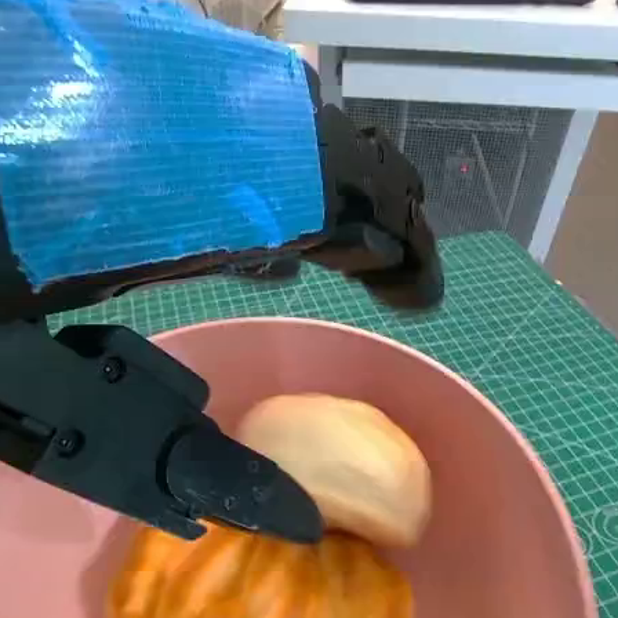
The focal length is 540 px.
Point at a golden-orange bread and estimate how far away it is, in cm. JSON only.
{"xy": [232, 593], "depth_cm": 18.6}
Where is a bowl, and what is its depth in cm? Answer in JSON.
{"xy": [14, 562], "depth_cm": 17.7}
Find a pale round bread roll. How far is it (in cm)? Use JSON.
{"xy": [360, 466], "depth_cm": 19.8}
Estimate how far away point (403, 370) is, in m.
0.22
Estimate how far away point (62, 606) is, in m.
0.19
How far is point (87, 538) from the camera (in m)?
0.20
